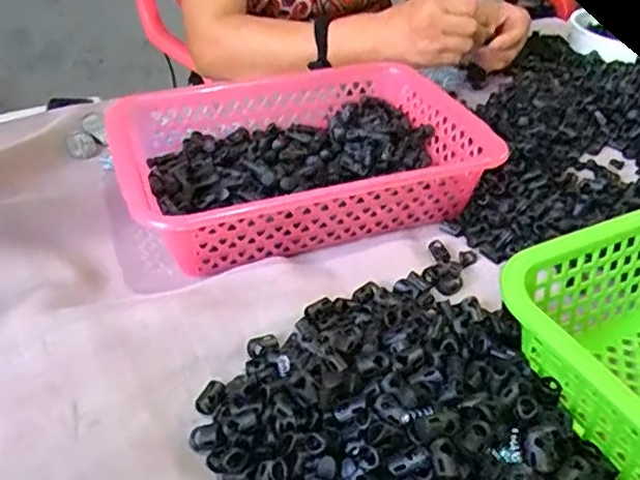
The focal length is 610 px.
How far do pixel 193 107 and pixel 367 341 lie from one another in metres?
0.32

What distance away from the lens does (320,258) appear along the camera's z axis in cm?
49.9

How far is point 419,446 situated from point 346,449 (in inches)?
1.57

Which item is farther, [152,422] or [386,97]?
[386,97]

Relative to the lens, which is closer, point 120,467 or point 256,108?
point 120,467

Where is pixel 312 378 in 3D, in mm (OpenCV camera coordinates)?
(-4, 79, 346)

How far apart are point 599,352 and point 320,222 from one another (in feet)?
0.72

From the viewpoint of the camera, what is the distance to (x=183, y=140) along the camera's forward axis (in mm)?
573

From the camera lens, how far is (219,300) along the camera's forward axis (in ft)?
1.39

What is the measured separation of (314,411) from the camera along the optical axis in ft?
1.13

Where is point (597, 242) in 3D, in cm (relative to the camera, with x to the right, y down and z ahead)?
(17.5, 0.2, 38.5)

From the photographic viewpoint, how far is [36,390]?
366mm

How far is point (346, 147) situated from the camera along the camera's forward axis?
1.933ft

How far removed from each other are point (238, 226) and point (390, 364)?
15.6 cm

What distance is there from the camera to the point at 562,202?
543 millimetres

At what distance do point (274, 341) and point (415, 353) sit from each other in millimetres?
100

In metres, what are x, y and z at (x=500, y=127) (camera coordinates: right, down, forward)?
(0.196, -0.122, 0.660)

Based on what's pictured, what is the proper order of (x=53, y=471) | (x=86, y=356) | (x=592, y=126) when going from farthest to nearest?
(x=592, y=126)
(x=86, y=356)
(x=53, y=471)

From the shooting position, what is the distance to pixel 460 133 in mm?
556

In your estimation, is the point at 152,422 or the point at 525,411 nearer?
the point at 525,411

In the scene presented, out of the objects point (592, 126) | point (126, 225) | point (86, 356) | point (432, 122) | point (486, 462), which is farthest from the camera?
point (592, 126)

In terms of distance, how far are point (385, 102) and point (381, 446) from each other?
0.42m

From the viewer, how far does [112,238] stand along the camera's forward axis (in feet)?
1.66
